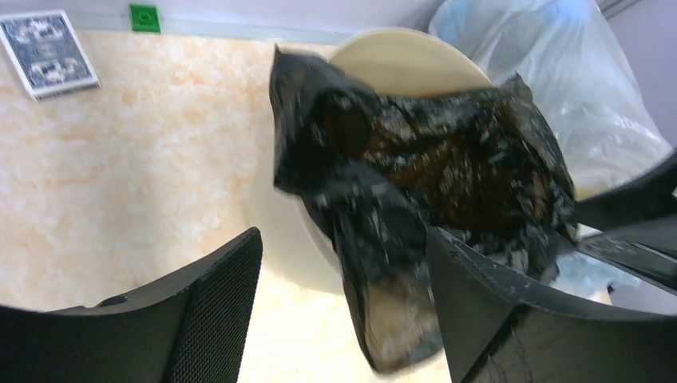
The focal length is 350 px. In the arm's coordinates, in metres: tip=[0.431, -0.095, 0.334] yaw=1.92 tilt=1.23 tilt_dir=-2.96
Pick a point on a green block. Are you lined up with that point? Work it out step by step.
Green block: at (147, 24)
Going straight down, the gripper lands at: (233, 280)
Gap right in the image ≈ -0.144 m
Gap up in the image ≈ 0.311 m
Image right, in the arm's axes = (cos(yaw), sin(yaw)) = (cos(1.92), sin(1.92)) = (-0.342, 0.940)
Image up, in the arm's axes = (-sin(yaw), cos(yaw)) = (-0.940, -0.342)
Move = gap right · image right + gap up · image up = -0.144 · (-0.342, 0.940) + 0.311 · (-0.940, -0.342) = (-0.243, -0.242) m
Target = tip + move = (0.431, -0.095) + (-0.243, -0.242) = (0.188, -0.337) m
Length of the move = √((-0.243)² + (-0.242)²) = 0.343 m
Lined up (within 0.02 m)? 0.343 ≥ 0.02, so no
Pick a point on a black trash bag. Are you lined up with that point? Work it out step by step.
Black trash bag: at (398, 165)
Going straight down, the gripper lands at: (233, 280)
Gap right in the image ≈ 0.101 m
Gap up in the image ≈ 0.089 m
Image right, in the arm's axes = (cos(yaw), sin(yaw)) = (cos(1.92), sin(1.92)) = (-0.342, 0.940)
Image up, in the arm's axes = (-sin(yaw), cos(yaw)) = (-0.940, -0.342)
Move = gap right · image right + gap up · image up = 0.101 · (-0.342, 0.940) + 0.089 · (-0.940, -0.342) = (-0.118, 0.065) m
Target = tip + move = (0.431, -0.095) + (-0.118, 0.065) = (0.313, -0.030) m
Length of the move = √((-0.118)² + 0.065²) = 0.135 m
Lined up (within 0.02 m)? 0.135 ≥ 0.02, so no
